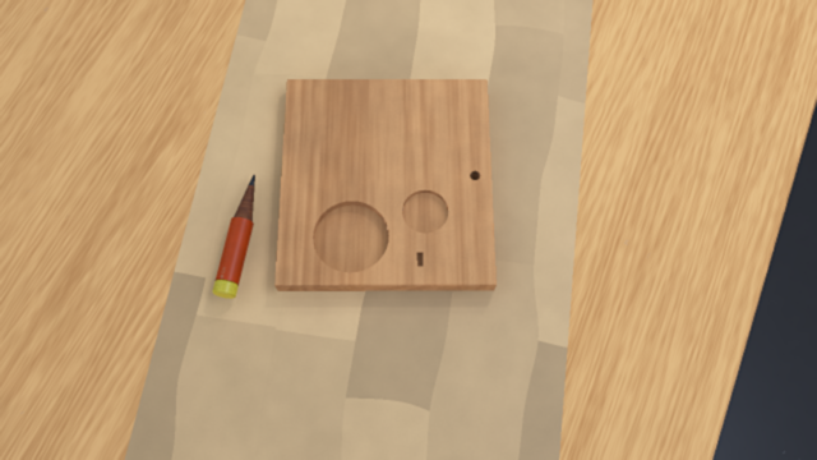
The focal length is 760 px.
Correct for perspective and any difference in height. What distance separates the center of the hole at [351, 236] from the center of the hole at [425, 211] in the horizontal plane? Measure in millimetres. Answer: 54
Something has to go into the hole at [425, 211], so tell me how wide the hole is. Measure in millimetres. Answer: 32
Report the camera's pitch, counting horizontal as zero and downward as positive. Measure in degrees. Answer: 70
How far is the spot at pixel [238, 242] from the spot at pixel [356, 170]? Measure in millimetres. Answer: 96
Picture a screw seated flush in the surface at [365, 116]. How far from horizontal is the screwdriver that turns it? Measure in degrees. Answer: 90
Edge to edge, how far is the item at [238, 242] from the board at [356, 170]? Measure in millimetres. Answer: 18
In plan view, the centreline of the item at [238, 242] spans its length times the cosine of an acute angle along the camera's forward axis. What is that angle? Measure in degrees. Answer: 9
